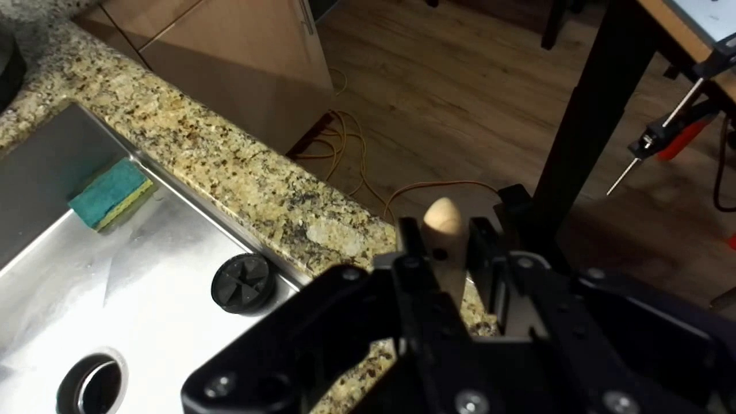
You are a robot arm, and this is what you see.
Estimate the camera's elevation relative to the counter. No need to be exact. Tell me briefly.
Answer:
It's 0.39 m up.
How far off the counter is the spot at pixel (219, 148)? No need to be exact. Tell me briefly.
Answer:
It's 0.00 m up.
